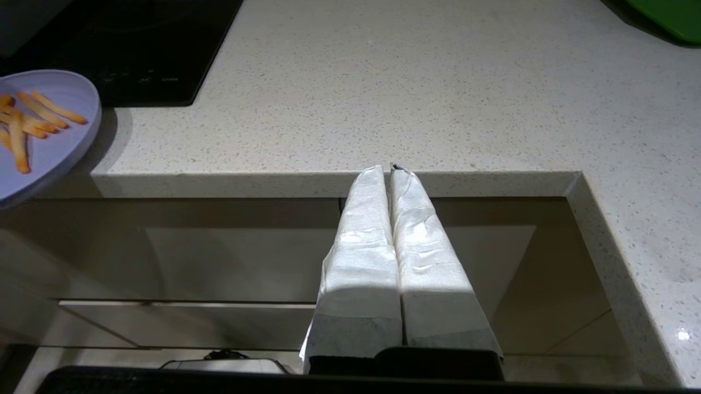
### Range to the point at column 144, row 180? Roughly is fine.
8 in.

